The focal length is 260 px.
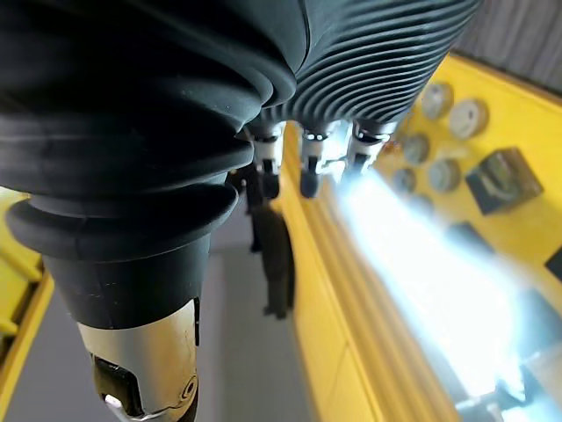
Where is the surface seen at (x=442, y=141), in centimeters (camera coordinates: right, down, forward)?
(42.0, -19.9, 66.2)

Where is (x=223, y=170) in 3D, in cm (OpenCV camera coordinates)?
(-1.1, -1.2, 6.1)

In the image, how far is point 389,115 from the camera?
11.4 cm

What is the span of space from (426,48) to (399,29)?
0.045 ft

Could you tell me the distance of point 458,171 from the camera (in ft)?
2.060

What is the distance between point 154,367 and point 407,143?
0.872 metres

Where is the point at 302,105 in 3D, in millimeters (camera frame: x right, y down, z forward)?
(11, -43, 99)

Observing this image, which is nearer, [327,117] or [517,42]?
[327,117]

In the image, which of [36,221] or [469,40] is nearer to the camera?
[36,221]

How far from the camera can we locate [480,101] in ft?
1.792

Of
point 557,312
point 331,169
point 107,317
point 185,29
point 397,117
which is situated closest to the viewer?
point 185,29

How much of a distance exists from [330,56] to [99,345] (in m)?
0.098

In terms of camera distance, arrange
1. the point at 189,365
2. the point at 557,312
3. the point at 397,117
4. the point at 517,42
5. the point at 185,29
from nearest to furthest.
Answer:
the point at 185,29 → the point at 189,365 → the point at 397,117 → the point at 557,312 → the point at 517,42

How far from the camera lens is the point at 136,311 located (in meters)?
0.065

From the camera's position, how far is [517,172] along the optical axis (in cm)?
49.9

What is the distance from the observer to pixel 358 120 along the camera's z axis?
0.119 meters

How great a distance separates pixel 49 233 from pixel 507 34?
98.6cm

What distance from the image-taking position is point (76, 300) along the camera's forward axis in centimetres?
6.1

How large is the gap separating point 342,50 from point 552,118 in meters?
0.582

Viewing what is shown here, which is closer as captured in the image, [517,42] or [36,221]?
[36,221]

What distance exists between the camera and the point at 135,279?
6.1 centimetres

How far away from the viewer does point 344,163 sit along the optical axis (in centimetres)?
16.5

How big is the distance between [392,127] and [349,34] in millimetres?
69
